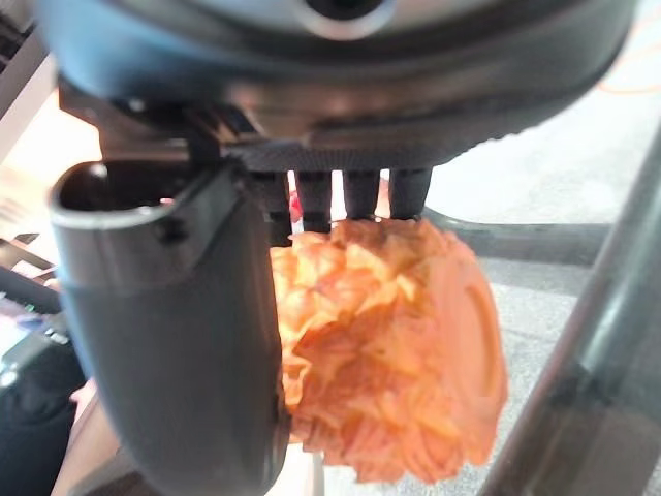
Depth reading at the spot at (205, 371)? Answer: 2.2 inches.
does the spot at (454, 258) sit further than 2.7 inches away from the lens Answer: Yep.
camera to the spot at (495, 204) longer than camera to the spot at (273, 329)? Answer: Yep.
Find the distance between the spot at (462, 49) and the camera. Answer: 1.6 inches.
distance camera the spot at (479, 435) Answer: 3.8 inches.
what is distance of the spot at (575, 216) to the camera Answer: 20.7 inches.
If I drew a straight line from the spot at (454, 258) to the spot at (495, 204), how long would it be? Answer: 26.1 inches.
